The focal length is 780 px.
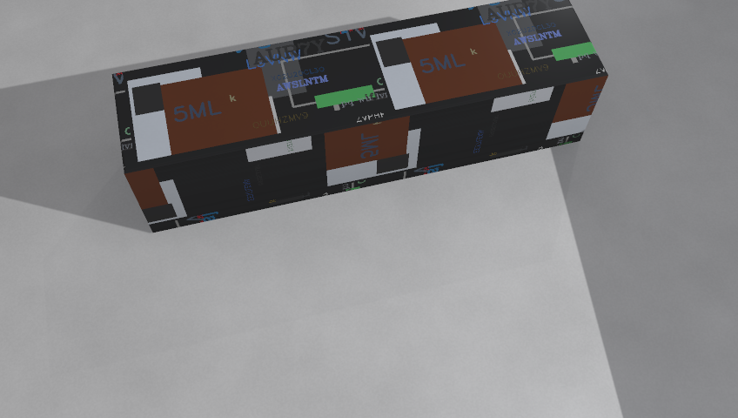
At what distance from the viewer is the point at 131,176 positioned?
0.858 ft

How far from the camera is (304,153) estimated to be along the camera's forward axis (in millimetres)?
276

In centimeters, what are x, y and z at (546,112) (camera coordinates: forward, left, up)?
(29.4, -6.7, 3.6)

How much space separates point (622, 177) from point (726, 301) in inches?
2.41

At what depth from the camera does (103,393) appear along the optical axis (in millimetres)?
266

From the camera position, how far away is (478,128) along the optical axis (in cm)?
29.1

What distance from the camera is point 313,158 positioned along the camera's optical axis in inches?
11.02

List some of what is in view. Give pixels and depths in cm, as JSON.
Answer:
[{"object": "box", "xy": [353, 109], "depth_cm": 27.3}]

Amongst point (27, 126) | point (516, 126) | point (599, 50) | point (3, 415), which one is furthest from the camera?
point (599, 50)

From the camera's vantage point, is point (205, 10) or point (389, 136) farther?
point (205, 10)

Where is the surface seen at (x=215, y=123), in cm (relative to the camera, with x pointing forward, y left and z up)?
(26.9, 5.3, 3.0)

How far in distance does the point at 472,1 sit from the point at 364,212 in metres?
0.123

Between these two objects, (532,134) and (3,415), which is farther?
(532,134)

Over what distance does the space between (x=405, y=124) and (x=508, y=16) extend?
0.202 ft

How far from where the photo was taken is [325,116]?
271mm

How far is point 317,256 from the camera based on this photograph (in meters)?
0.292

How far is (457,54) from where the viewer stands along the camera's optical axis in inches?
11.25

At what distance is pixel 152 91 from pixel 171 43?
0.076m
